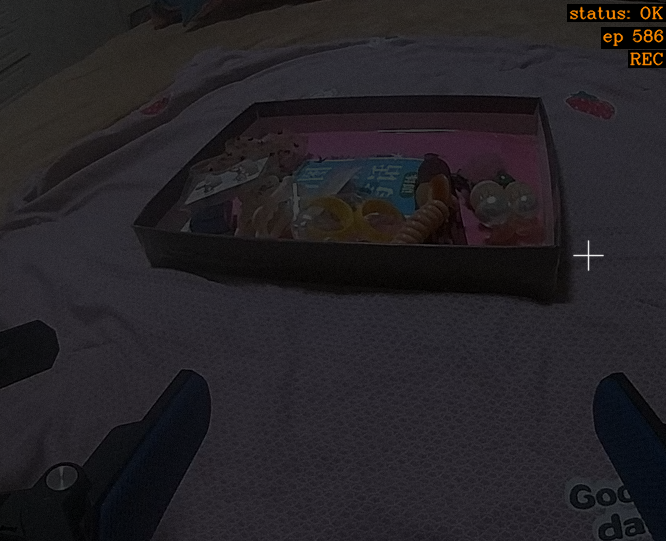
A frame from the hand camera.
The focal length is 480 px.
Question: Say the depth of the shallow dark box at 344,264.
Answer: 290 millimeters.

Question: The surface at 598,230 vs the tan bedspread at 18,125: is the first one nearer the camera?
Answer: Yes.

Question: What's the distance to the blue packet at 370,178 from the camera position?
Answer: 391 millimeters.

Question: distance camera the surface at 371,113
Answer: 457 millimeters.

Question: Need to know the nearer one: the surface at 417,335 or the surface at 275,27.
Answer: The surface at 417,335.

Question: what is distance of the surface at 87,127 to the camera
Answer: 725 millimeters.

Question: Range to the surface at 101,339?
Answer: 304 millimeters.

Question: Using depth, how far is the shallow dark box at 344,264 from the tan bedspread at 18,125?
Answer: 1020 millimeters.

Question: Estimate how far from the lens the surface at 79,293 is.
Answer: 345 millimeters.

